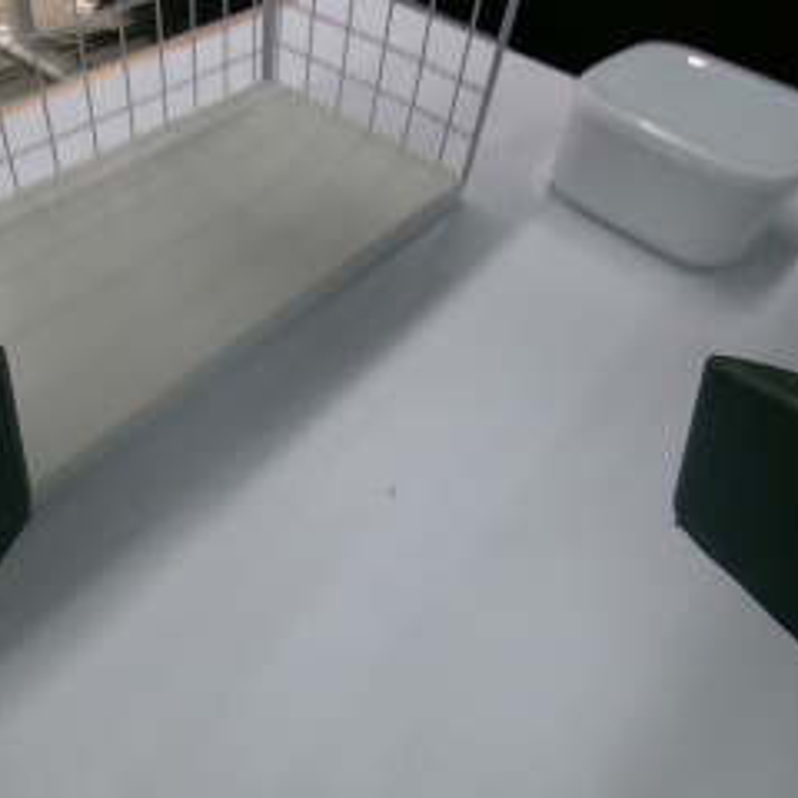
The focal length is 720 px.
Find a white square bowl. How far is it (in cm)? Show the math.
Position in the image: (699, 151)
Endpoints: (574, 93), (788, 200)
Span in the image = sqrt((788 - 574)^2 + (200 - 93)^2) = 239 px
Physical span: about 12.1 cm
Depth = focal length * physical span / span in the image = 720 * 12.1 / 239 = 36.5 cm
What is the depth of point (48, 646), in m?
0.23
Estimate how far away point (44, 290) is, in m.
0.32
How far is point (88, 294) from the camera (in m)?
0.32
